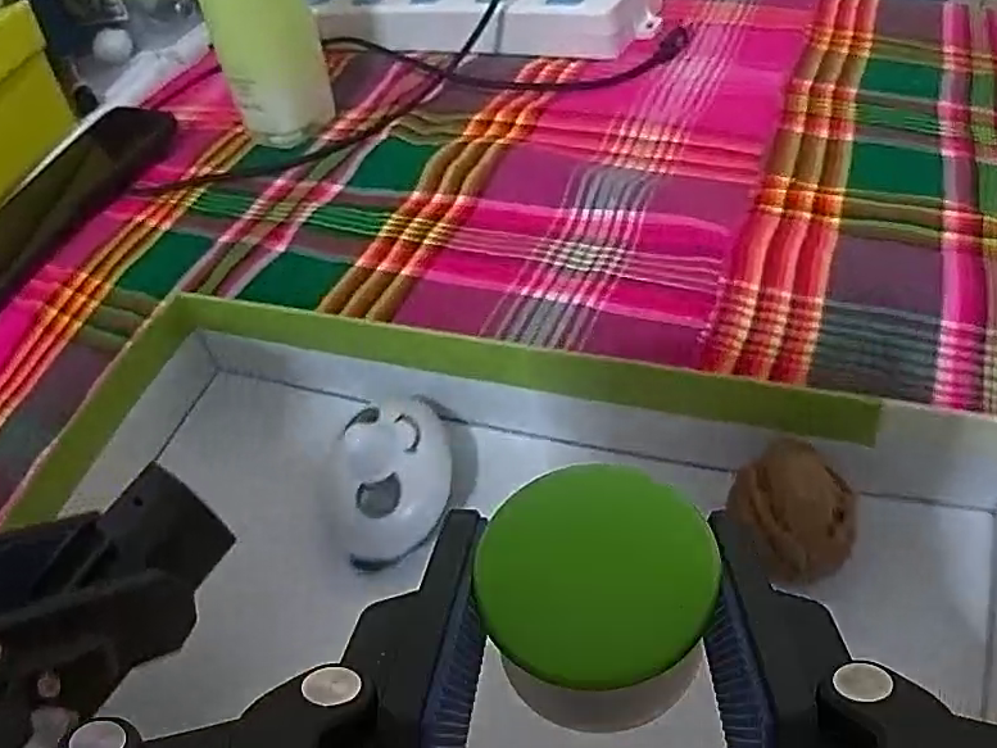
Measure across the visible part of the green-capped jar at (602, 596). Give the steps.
Physical size ≈ 3.2 cm
Edge pixels: (473, 559), (705, 627)
Apparent size = √((705 - 473)² + (627 - 559)²) = 242 px
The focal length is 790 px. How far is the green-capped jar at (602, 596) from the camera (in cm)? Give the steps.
Depth = focal length · physical size / apparent size = 790 · 3.2 / 242 = 10.4 cm
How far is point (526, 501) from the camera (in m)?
0.11
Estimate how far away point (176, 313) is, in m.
0.22
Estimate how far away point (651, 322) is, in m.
0.23
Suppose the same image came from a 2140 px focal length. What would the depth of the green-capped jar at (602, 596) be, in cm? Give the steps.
Depth = focal length · physical size / apparent size = 2140 · 3.2 / 242 = 28.3 cm
